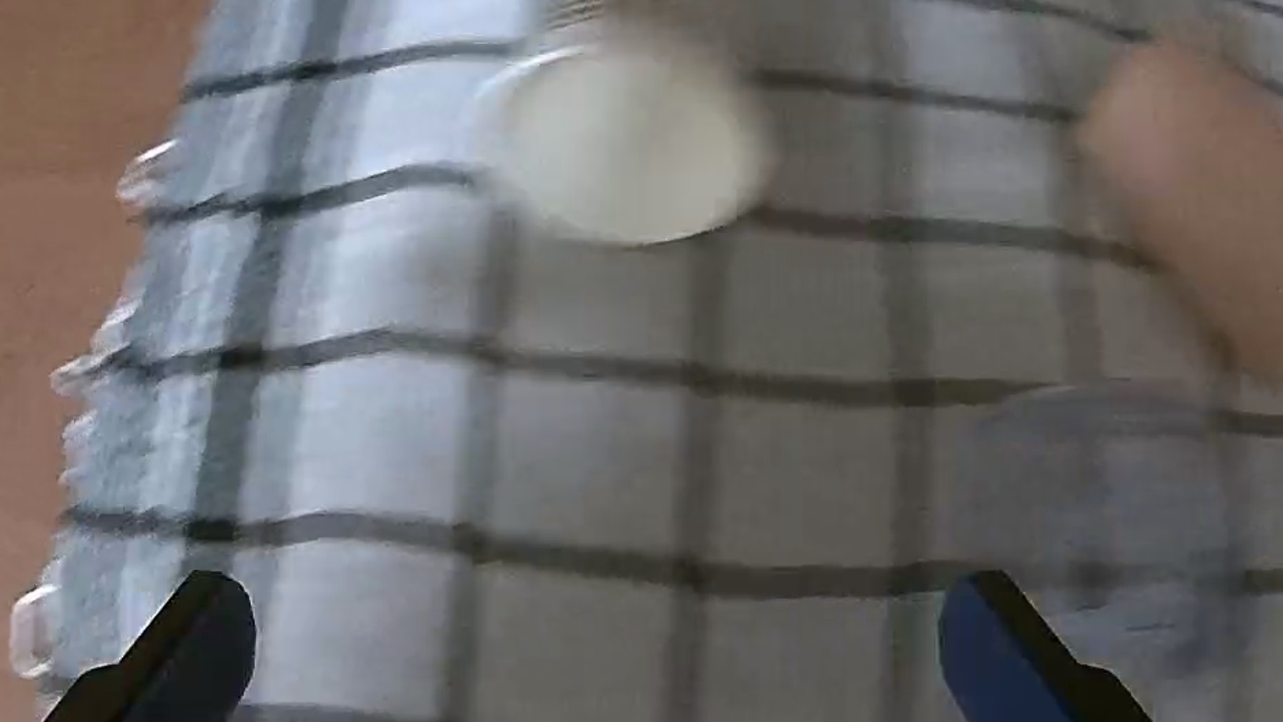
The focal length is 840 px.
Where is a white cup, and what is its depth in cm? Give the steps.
Position in the image: (623, 128)
Opposite edges: (478, 106), (733, 60)
Span in the image = √((733 − 478)² + (106 − 60)²) = 259 px
Physical span ≈ 6.5 cm
Distance from the camera = focal length × physical span ÷ span in the image = 840 × 6.5 ÷ 259 = 21.1 cm
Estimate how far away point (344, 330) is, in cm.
24.5
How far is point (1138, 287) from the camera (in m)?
0.241
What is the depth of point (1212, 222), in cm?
20.0
